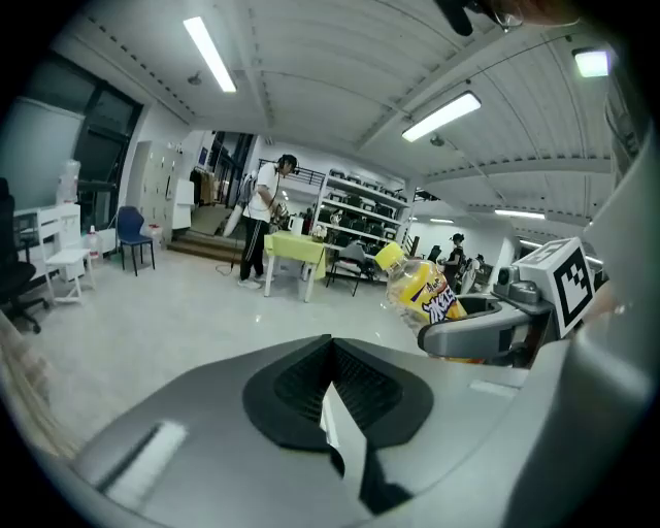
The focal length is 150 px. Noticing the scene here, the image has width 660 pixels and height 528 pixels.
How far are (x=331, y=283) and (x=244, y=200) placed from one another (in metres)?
1.990

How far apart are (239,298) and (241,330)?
0.557 m

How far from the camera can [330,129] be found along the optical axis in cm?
258.1

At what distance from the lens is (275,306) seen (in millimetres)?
1697

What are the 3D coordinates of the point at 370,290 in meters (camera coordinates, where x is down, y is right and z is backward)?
(0.611, 0.867, -3.030)

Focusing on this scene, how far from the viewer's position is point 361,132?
8.036 ft

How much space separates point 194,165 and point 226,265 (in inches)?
119.40

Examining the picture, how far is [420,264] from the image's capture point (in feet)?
0.461

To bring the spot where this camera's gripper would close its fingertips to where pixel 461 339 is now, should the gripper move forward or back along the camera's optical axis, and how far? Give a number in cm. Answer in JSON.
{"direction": "back", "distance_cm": 2.6}

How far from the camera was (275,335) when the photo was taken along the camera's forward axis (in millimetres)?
1252

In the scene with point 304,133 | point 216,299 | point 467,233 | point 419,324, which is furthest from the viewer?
point 467,233

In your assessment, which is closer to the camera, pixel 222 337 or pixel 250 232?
pixel 222 337

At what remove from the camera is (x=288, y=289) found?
87.23 inches

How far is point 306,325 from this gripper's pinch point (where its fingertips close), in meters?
1.547

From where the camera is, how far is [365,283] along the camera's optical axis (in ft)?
11.246

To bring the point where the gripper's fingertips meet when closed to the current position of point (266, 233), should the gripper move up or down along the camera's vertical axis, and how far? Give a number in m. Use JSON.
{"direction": "up", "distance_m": 0.386}

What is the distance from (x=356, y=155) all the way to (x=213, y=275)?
3.583 metres

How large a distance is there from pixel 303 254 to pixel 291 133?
2.741 m

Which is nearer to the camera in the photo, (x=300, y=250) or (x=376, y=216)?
(x=300, y=250)

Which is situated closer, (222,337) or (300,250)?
(222,337)

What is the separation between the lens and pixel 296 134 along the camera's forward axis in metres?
2.663

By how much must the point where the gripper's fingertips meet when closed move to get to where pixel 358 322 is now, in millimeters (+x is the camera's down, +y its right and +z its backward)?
(705, 364, -1680)

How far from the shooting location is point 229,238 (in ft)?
10.103

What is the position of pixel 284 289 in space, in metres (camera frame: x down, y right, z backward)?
(0.426, -0.633, -2.187)

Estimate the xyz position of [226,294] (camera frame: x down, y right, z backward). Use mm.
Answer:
(409, -1200, -1630)

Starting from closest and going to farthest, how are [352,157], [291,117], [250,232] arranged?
1. [250,232]
2. [291,117]
3. [352,157]

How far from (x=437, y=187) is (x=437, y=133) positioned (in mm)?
2136
